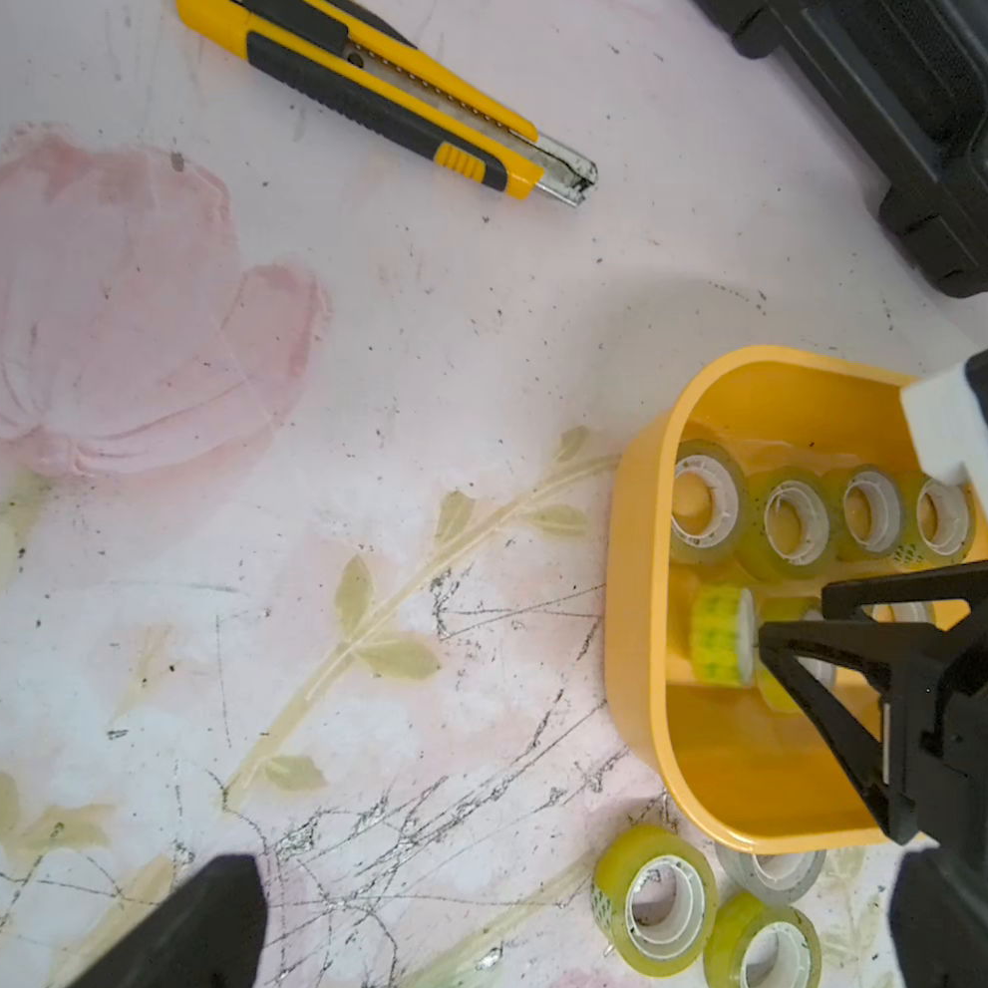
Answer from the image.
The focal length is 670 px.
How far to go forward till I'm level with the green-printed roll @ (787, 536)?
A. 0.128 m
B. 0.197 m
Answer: B
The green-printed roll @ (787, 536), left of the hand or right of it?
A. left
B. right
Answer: B
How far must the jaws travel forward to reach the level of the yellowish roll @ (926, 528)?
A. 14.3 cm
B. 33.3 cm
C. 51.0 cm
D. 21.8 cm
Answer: D
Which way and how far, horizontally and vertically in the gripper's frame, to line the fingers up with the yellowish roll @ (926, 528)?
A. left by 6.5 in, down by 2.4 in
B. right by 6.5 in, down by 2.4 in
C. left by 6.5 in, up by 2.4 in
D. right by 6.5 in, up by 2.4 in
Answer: B
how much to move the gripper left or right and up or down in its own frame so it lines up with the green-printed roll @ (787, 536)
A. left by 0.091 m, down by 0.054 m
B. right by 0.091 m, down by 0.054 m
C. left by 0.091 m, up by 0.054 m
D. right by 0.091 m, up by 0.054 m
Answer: B
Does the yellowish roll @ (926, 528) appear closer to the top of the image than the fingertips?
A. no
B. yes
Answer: B
